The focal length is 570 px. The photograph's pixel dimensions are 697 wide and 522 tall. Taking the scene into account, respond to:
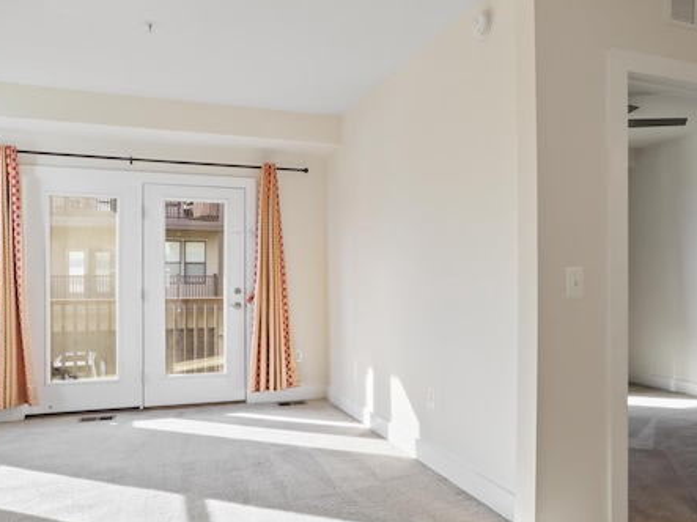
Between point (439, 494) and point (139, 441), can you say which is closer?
point (439, 494)

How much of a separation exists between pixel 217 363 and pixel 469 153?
3282 mm

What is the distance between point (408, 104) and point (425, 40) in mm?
432

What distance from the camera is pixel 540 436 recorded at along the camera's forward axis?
2.16 m

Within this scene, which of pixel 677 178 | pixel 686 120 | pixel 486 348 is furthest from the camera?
pixel 677 178

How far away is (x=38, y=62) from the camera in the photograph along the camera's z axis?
13.0 feet

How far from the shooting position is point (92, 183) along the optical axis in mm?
5031

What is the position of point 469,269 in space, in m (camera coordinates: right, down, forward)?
(0.66, 0.05, 3.10)

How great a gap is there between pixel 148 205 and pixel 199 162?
593mm

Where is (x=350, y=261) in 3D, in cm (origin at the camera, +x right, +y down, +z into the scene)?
(2, 1, 496)

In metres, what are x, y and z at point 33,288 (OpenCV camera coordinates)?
(-2.64, 0.24, 4.83)

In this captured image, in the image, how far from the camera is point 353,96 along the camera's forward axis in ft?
15.2

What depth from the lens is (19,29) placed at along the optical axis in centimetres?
345

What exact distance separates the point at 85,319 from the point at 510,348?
12.5ft

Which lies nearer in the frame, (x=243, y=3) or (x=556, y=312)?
(x=556, y=312)

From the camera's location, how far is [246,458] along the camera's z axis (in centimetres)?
362

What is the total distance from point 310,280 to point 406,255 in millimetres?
1865

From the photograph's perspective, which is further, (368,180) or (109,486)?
(368,180)

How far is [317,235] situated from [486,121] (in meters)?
2.83

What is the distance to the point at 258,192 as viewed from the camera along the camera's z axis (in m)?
5.43

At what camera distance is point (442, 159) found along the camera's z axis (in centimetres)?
340

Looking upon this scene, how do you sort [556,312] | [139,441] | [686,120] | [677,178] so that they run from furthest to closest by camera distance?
[677,178] → [686,120] → [139,441] → [556,312]

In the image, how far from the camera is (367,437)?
13.5 ft
